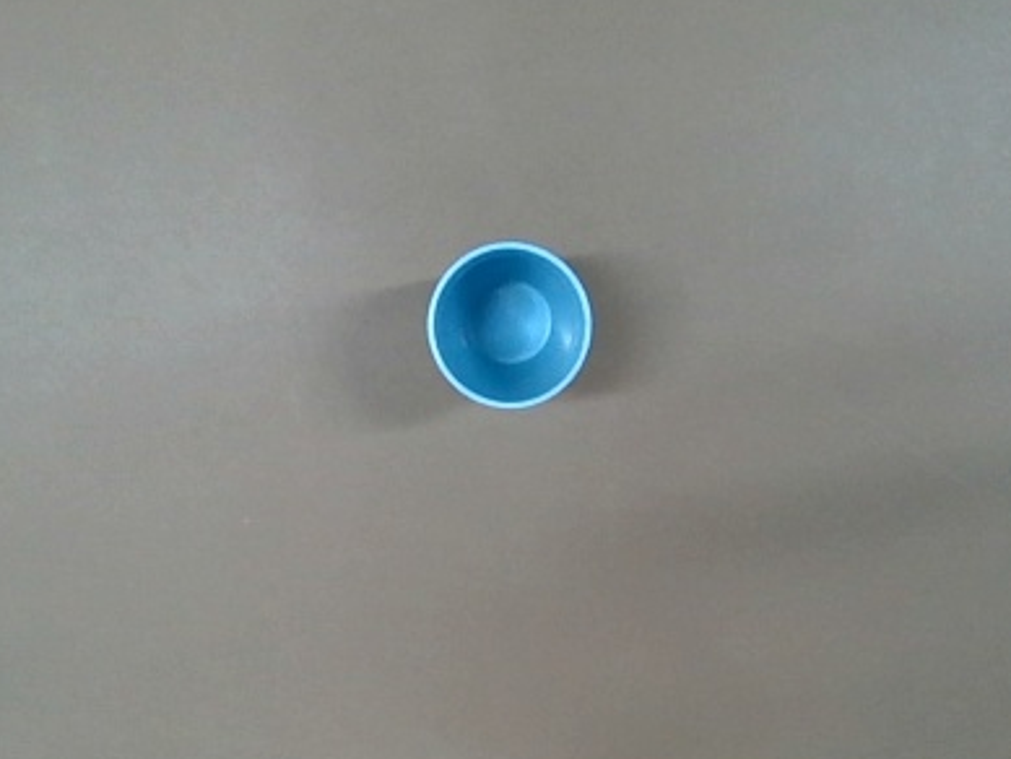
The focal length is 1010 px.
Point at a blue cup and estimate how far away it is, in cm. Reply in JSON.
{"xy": [510, 323], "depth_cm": 56.4}
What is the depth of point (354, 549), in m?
0.60
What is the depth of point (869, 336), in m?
0.58
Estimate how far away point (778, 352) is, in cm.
58.4
